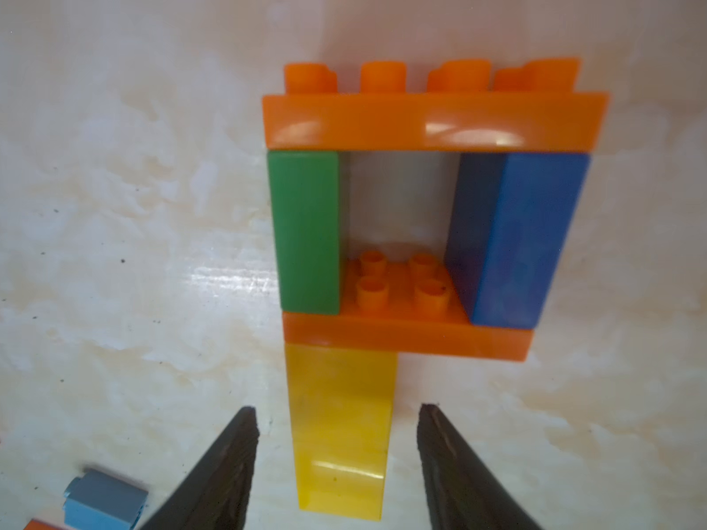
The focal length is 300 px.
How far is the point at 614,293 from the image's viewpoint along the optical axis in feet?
0.351

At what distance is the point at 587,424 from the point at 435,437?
0.086 meters

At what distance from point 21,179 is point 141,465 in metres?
0.158

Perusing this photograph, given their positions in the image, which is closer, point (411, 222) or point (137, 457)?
point (411, 222)

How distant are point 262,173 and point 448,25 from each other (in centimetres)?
6.4

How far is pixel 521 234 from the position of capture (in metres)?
0.067

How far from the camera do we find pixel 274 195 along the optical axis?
0.065 meters

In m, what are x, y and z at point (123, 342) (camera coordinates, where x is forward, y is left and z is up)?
(0.130, 0.106, -0.033)

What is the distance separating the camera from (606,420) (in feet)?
0.433

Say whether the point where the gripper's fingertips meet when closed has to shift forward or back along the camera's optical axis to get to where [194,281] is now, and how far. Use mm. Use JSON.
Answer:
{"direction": "forward", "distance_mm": 18}

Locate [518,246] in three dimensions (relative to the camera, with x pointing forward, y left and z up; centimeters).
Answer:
(6.8, -3.6, 0.4)

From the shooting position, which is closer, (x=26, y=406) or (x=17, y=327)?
(x=17, y=327)

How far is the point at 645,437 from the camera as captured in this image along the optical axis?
135 millimetres

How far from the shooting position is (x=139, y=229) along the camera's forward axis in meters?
0.106

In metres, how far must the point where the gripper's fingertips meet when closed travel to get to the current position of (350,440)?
0.007

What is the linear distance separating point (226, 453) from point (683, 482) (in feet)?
0.647

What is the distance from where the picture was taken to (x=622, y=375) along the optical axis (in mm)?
121

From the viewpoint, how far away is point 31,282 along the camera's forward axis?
0.119 metres

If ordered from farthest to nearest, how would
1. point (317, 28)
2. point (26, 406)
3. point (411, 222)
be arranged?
point (26, 406)
point (411, 222)
point (317, 28)

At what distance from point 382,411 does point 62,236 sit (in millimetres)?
134

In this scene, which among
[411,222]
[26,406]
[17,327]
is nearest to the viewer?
[411,222]

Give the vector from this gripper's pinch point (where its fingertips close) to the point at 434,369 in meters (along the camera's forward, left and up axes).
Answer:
(0.029, -0.038, 0.008)

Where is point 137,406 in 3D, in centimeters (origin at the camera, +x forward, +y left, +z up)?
(14.9, 11.2, -6.9)

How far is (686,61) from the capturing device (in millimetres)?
78

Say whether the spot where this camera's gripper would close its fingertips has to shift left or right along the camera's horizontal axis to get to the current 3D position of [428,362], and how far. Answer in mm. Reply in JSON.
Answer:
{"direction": "right", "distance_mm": 36}

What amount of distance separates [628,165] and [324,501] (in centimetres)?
14.3

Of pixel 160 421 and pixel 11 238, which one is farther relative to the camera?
pixel 160 421
